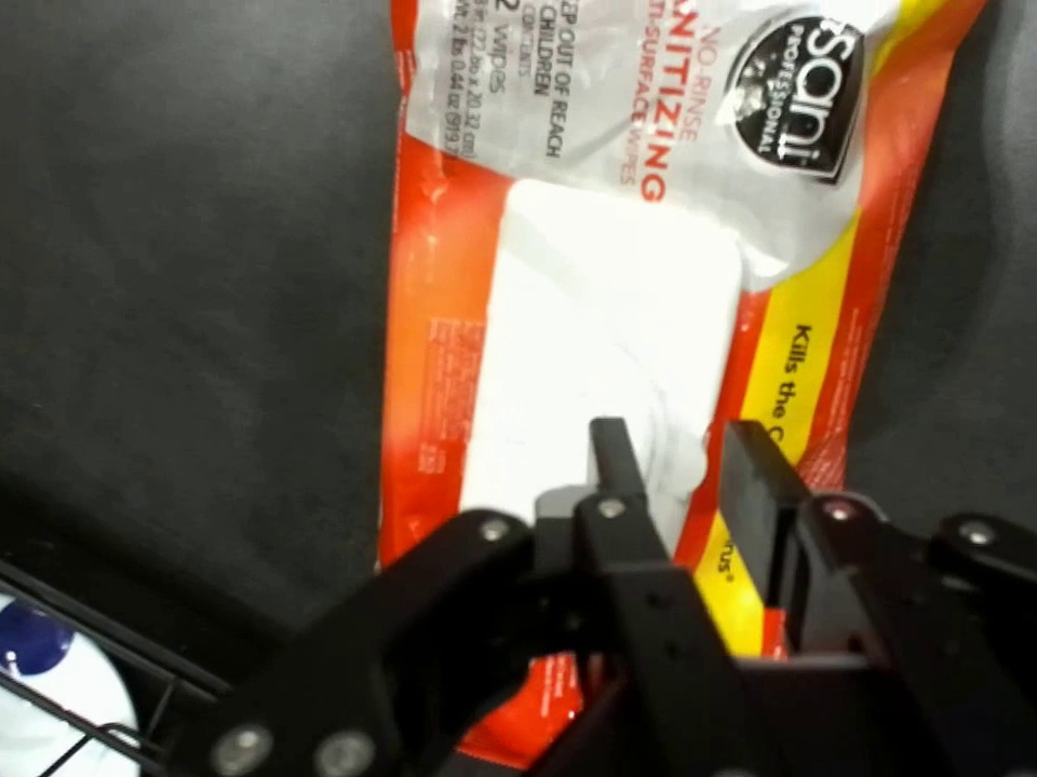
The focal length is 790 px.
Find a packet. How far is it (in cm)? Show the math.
Position in the image: (663, 147)
Opposite edges: (389, 316), (874, 328)
Size in pixels = sqrt((874 - 389)**2 + (328 - 316)**2) = 485 px
True size ~ 12.7 cm
Distance = focal length * true size / size in pixels = 790 * 12.7 / 485 = 20.7 cm
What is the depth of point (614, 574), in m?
0.102
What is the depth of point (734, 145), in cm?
18.8
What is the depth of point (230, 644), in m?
0.280
